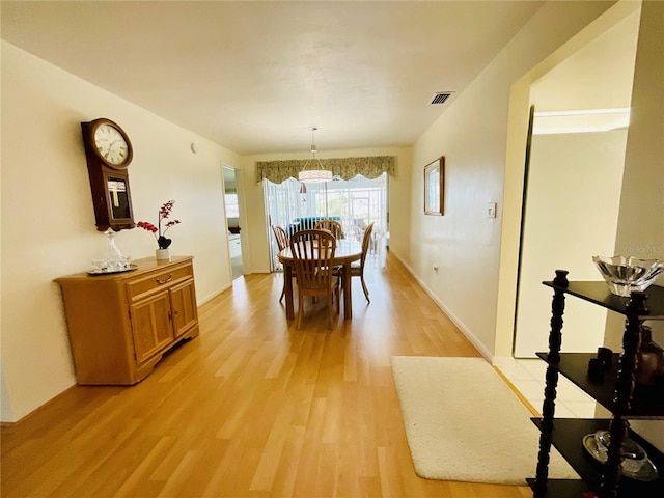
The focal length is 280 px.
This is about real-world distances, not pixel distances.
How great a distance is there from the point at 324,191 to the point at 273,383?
457 centimetres

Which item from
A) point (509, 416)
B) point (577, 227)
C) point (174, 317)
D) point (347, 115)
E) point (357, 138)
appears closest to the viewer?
point (509, 416)

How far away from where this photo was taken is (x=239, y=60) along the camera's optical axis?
6.50 ft

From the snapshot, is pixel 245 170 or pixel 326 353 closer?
pixel 326 353

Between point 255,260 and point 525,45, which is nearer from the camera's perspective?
point 525,45

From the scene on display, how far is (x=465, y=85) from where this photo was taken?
2572mm

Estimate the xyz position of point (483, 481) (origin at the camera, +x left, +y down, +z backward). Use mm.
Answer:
(-696, 1066, -1265)

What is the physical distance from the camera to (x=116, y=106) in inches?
99.3

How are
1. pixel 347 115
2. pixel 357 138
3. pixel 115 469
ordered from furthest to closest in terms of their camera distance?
1. pixel 357 138
2. pixel 347 115
3. pixel 115 469

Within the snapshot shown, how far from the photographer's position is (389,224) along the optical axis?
567cm

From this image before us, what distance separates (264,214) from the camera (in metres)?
5.53

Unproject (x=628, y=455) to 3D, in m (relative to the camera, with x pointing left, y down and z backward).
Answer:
(-1.04, 0.73, -0.97)

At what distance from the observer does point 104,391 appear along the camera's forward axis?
6.56ft

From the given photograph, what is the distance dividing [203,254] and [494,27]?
3911 millimetres

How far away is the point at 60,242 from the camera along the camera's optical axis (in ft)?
6.49

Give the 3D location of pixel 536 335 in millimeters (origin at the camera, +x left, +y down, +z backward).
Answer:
(-1643, 695, -2215)

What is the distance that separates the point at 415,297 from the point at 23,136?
402 cm

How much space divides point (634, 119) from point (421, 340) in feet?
6.89

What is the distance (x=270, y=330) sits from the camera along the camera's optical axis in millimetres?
2943

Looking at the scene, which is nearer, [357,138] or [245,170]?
[357,138]

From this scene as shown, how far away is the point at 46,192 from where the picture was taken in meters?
1.89

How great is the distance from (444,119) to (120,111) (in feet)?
11.2

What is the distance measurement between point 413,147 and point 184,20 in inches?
169
